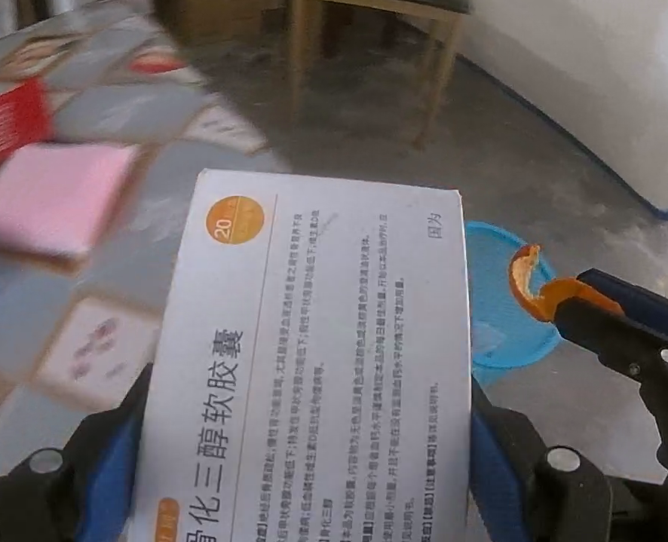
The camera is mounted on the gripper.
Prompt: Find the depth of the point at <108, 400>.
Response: 0.21 meters from the camera.

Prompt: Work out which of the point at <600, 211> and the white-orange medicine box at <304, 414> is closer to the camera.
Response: The white-orange medicine box at <304, 414> is nearer the lens.

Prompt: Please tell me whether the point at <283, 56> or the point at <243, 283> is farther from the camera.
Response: Probably the point at <283, 56>.

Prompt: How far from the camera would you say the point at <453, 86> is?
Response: I'd estimate 1.42 meters.

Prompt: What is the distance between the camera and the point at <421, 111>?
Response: It's about 1.28 meters away.

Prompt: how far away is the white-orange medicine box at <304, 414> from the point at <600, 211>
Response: 1.28 meters or so.

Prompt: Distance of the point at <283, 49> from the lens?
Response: 1.43 meters.

